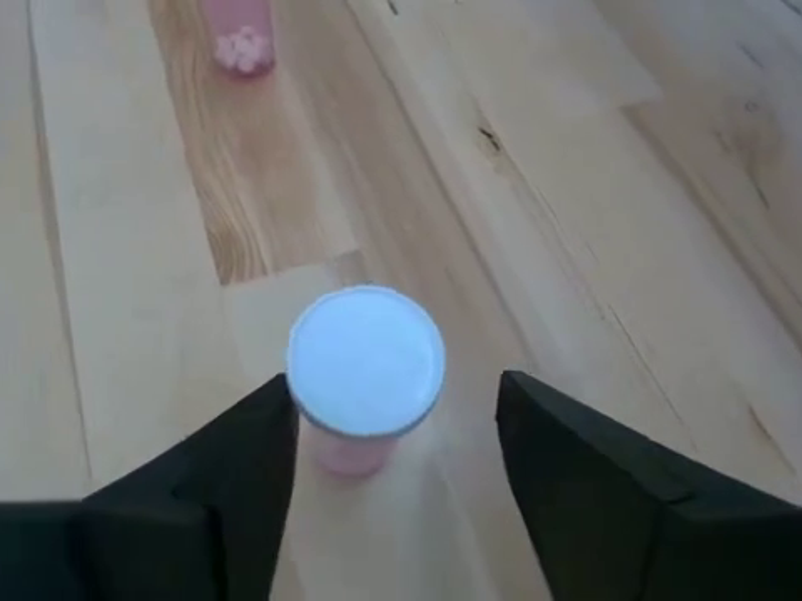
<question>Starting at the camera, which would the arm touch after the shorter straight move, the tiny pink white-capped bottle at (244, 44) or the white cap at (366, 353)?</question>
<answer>the white cap</answer>
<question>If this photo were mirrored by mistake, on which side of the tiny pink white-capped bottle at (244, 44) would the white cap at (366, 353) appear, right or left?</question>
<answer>left</answer>
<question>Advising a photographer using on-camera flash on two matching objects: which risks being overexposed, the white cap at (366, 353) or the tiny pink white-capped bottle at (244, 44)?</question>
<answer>the white cap</answer>
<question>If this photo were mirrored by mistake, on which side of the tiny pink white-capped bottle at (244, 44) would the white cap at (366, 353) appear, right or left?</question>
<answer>left</answer>
